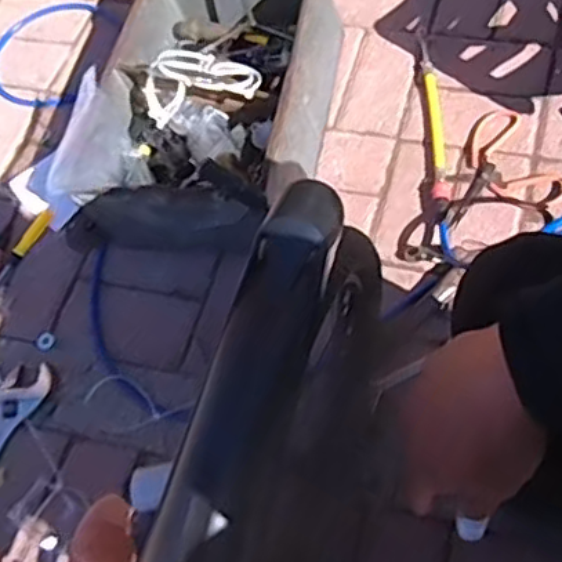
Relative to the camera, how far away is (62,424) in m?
1.089

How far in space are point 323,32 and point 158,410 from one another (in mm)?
556

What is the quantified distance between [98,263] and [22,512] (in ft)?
1.068

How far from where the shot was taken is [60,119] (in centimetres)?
130.4

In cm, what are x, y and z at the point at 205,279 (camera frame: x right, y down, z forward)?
(-9.7, -0.6, 109.5)

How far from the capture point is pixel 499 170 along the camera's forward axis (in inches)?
41.36

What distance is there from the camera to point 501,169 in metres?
1.051

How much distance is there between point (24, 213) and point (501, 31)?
0.768 meters

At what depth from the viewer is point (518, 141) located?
106.2 cm

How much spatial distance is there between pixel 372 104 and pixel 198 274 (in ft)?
1.183

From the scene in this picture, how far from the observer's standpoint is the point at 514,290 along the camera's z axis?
452mm

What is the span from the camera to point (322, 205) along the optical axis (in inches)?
22.04

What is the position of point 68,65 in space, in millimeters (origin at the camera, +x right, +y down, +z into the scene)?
(-347, -364, 1341)

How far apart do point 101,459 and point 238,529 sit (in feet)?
1.642

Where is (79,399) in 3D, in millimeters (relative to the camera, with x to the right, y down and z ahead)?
(-252, 147, 1097)

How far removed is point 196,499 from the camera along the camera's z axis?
505 mm

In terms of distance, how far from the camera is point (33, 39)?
137.5 cm

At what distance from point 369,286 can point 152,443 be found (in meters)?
0.408
